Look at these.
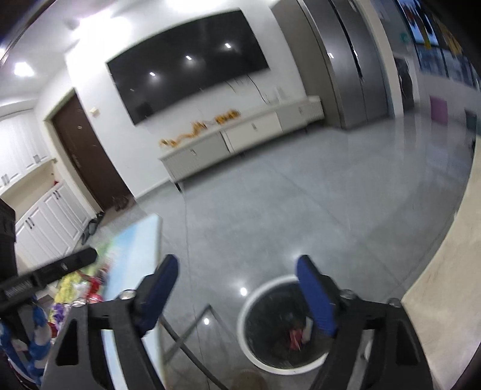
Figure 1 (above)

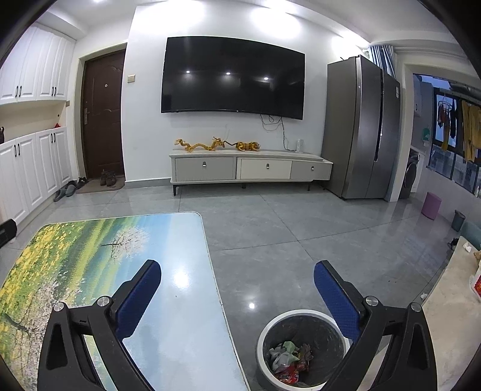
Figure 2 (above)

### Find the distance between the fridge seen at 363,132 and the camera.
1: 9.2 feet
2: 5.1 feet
2

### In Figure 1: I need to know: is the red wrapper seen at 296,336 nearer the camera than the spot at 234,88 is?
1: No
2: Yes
2

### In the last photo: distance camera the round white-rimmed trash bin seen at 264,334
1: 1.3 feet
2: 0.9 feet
1

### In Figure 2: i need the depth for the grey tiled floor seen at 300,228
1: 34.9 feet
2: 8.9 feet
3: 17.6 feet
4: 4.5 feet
4

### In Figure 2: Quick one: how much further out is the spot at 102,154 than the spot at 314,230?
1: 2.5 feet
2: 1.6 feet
1

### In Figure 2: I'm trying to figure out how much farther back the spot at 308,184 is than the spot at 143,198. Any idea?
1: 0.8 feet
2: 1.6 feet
2

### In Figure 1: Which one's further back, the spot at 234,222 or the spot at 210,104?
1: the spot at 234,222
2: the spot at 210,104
2

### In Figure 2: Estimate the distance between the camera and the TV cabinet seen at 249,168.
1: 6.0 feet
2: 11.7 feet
1

